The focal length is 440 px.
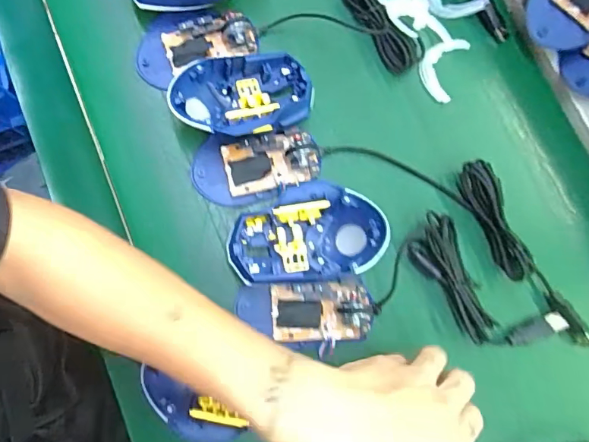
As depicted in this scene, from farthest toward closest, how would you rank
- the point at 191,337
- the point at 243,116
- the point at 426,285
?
1. the point at 426,285
2. the point at 243,116
3. the point at 191,337

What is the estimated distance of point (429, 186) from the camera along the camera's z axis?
404 millimetres

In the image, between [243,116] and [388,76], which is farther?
[388,76]

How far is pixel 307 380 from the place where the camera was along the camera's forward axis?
256mm

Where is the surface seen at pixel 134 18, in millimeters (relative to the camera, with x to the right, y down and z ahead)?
(-148, -187, 387)

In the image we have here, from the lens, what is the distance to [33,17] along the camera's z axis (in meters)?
0.371

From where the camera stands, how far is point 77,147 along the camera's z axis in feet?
1.208

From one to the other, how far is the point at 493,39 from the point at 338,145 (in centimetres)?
17.6

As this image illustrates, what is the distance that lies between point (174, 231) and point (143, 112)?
0.363 ft

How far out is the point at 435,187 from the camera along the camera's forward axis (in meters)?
0.405

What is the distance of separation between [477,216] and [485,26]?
178 mm

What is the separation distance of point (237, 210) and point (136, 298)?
14.6cm

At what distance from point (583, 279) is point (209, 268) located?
318mm

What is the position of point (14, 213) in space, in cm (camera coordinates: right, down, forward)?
(-17.5, -0.5, 25.5)

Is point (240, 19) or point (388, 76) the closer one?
point (240, 19)

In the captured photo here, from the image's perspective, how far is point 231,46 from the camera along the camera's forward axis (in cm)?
39.2

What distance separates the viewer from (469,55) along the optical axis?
428mm

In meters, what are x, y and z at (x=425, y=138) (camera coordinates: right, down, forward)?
(0.112, -0.073, 0.410)

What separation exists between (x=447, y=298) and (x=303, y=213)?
0.137 m

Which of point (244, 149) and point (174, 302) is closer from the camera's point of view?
point (174, 302)

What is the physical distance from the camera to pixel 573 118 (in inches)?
17.18

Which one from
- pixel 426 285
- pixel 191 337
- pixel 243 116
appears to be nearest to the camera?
pixel 191 337

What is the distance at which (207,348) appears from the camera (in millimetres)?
249
